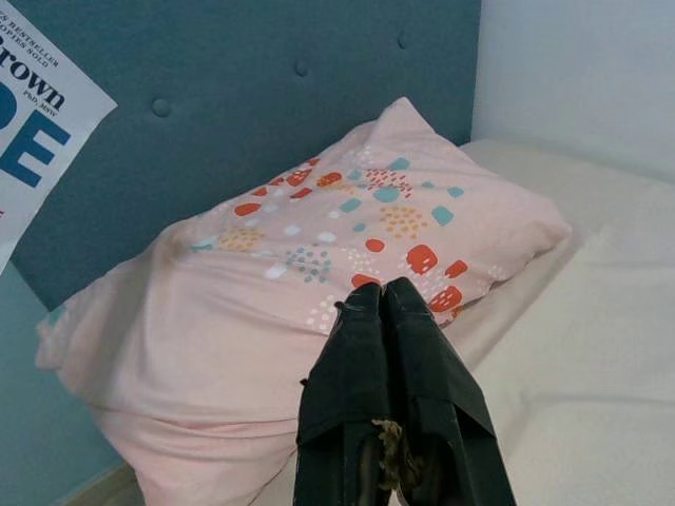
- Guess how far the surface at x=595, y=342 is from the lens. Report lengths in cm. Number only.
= 48.1
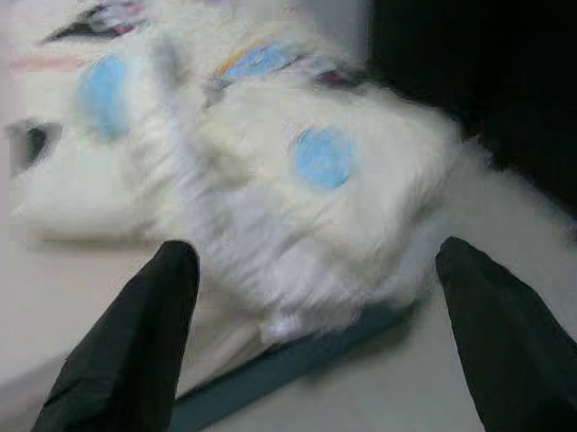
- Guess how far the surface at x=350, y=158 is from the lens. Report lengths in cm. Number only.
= 56.3
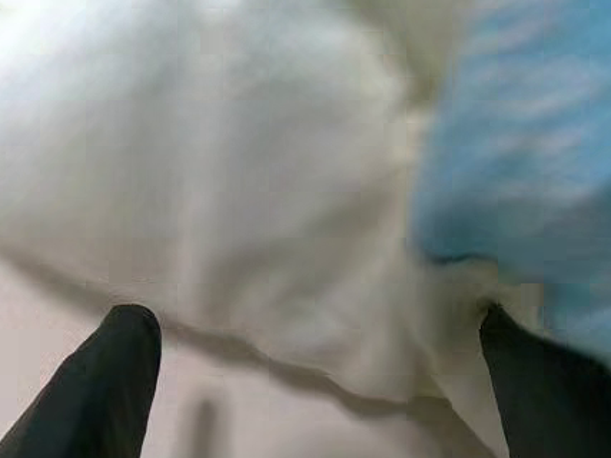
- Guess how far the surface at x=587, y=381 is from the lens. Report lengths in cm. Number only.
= 7.7
